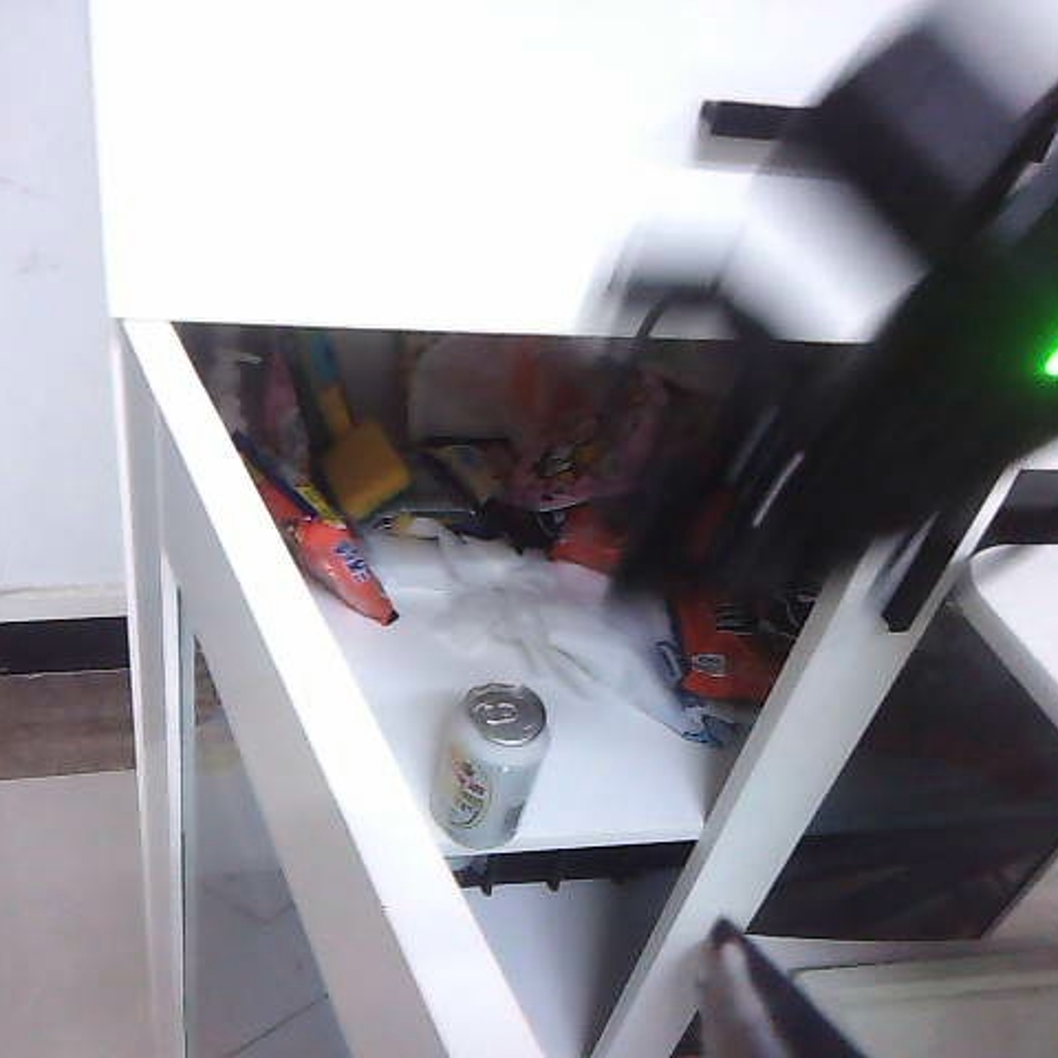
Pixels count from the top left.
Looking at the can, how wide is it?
2.6 inches
